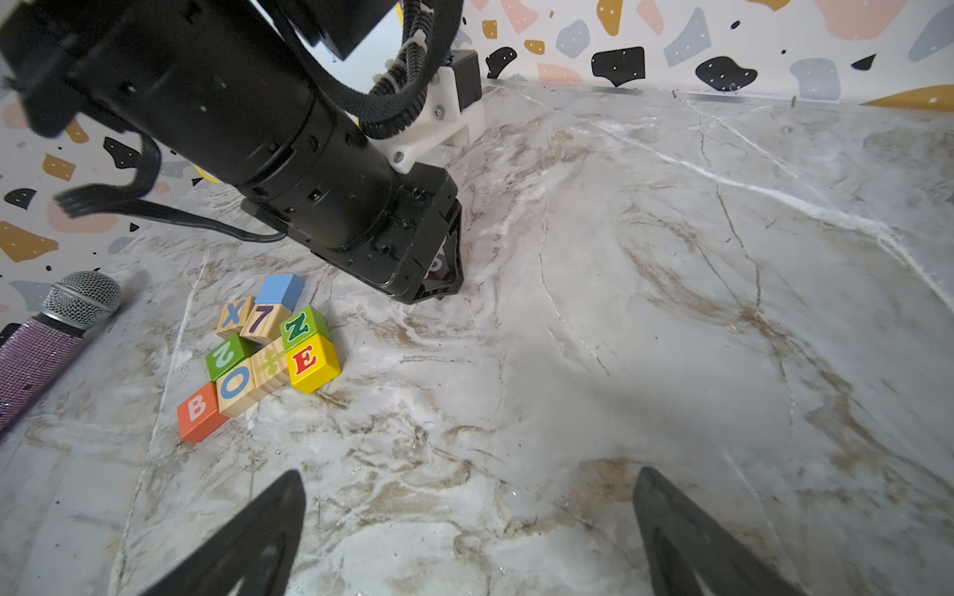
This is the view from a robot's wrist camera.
Without any mirroring error, which side of the gripper does the block at (200, 416) show up on in the camera image, right or left?
=> left
If the photo were a map with north at the top, would the block at (200, 416) be north of the cube at (283, 286)?
=> no
In photo terms, if a rope tied to the cube at (283, 286) is pulled leftwards, does the cube at (283, 286) move away from the centre or toward the centre?
=> away from the centre
